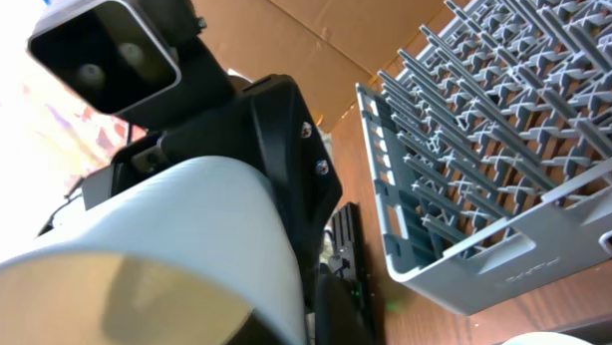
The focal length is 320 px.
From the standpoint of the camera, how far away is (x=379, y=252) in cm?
53.1

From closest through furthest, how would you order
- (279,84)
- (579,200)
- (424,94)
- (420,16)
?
(279,84) → (579,200) → (424,94) → (420,16)

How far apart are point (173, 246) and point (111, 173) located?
0.118 meters

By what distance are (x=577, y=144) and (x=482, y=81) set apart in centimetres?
19.1

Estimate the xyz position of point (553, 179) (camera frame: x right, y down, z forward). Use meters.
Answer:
(0.257, 0.008, 0.337)

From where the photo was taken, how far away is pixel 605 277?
27.8 cm

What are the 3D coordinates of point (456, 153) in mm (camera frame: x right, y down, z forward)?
(197, -26, 427)

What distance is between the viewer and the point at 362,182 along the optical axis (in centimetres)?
66.6

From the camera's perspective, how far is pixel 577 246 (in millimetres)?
275

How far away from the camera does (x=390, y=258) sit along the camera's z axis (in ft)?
1.189

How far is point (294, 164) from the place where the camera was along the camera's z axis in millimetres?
126

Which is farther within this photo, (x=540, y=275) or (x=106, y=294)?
(x=540, y=275)

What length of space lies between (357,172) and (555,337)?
0.477m

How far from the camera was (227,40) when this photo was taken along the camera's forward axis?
824 mm

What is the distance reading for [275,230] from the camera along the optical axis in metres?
0.098

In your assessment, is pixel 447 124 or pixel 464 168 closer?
pixel 464 168

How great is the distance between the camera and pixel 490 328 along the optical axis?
13.19 inches

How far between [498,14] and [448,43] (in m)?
0.087

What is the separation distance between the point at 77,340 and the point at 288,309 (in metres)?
0.072

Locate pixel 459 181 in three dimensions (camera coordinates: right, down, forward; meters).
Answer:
(0.206, 0.013, 0.438)

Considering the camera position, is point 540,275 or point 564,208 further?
point 540,275

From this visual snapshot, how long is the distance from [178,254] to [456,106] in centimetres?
53.2

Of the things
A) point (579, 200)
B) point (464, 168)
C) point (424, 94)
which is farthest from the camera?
point (424, 94)
